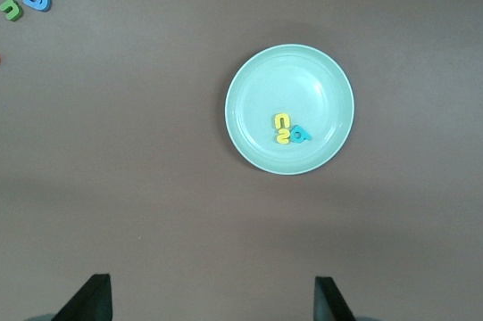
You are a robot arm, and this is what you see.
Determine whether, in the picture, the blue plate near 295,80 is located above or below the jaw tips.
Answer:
The blue plate near 295,80 appears above the jaw tips in the picture.
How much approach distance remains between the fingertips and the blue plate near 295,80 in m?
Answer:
Still 0.389 metres.
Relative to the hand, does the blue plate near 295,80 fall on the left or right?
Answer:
Right, that's it.
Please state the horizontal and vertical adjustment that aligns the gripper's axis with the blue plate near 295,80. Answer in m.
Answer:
You'd move 0.102 metres right and 0.136 metres up.
